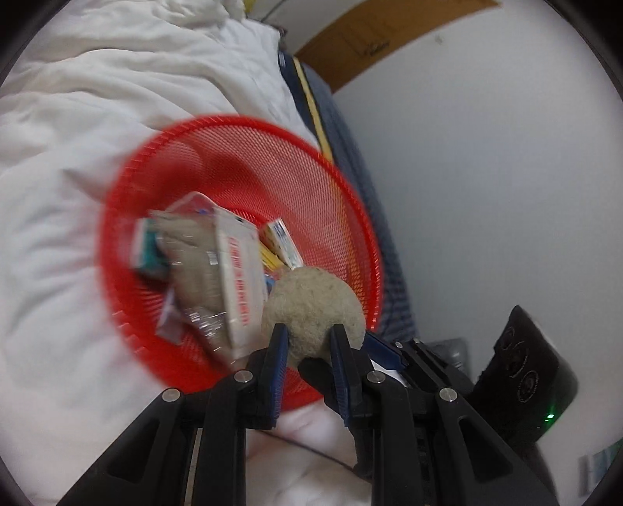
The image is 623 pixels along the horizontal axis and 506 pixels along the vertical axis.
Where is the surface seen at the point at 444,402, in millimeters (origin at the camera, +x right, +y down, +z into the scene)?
(46, 46, 62)

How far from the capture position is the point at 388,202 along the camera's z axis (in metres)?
1.336

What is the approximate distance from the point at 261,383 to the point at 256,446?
0.614 ft

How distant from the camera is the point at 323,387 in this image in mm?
114

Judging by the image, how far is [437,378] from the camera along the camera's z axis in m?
0.151

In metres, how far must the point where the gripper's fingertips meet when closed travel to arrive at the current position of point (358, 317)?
0.029

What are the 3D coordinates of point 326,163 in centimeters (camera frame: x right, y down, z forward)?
(2.6, -14.6, 31.0)

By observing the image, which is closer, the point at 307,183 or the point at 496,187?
the point at 307,183

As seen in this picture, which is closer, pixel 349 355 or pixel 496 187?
pixel 349 355

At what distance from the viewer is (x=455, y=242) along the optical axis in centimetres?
107.6

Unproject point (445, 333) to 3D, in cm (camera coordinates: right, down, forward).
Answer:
(75.8, 35.9, 112.9)

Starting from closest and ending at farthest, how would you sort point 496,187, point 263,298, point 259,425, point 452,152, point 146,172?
point 259,425 → point 146,172 → point 263,298 → point 496,187 → point 452,152

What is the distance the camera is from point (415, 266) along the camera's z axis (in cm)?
124.9

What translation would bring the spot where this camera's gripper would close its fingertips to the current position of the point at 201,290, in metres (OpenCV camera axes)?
(-0.089, -0.016, 0.055)

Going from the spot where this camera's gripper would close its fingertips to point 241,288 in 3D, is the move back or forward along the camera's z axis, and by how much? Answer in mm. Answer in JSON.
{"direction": "forward", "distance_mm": 84}

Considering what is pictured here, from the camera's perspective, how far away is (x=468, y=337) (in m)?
1.034

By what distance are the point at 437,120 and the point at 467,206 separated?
0.540 metres

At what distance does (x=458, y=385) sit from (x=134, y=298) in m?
0.285

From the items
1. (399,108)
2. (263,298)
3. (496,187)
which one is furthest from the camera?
(399,108)

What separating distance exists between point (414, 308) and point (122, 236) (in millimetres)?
1366

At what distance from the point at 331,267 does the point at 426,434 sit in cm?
31.1

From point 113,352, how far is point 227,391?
0.482 feet

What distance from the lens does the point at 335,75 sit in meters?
1.491

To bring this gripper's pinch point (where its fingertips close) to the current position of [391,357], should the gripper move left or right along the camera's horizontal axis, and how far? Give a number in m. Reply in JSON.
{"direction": "right", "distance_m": 0.060}

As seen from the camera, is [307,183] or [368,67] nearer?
[307,183]

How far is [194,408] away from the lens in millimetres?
67

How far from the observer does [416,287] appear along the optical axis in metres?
1.252
